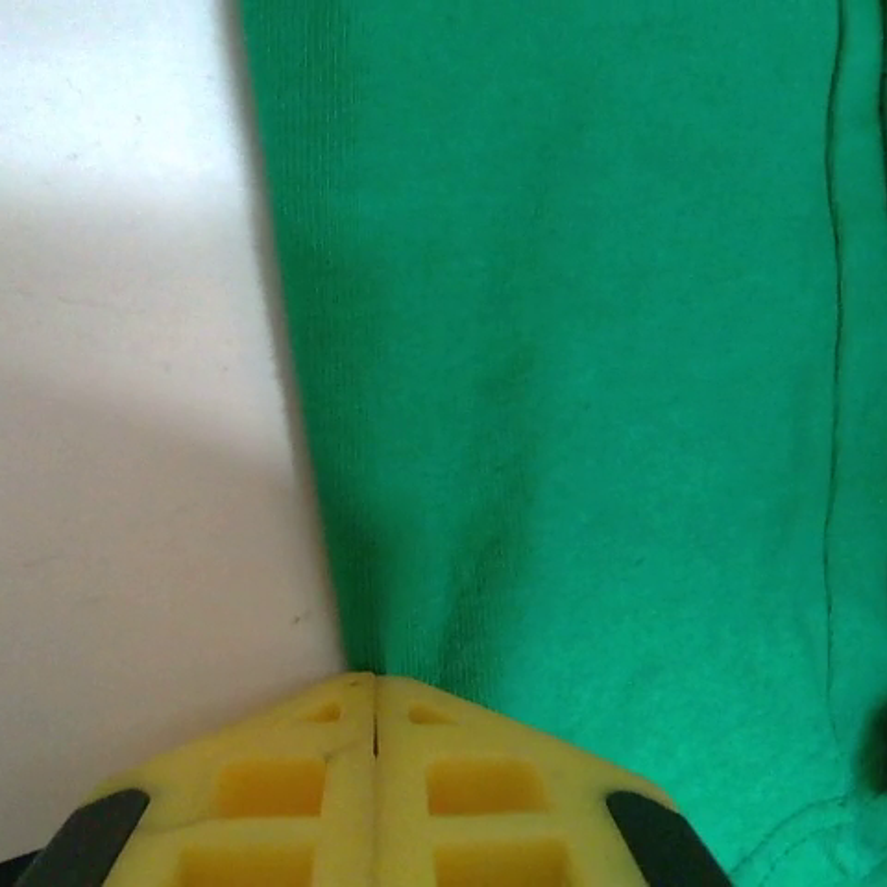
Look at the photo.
Input: Determine the lateral and vertical displacement of the end effector required to align it with the emerald green cloth t-shirt at pixel (x=586, y=244) in the gripper frame. Measure in millimeters. Answer in JSON. Use signs: + is left and up.
Output: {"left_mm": -31, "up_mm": 52}
Input: How far must you still advance to be level with the emerald green cloth t-shirt at pixel (x=586, y=244) (millimeters)? Answer in JSON.
Output: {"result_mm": 38}
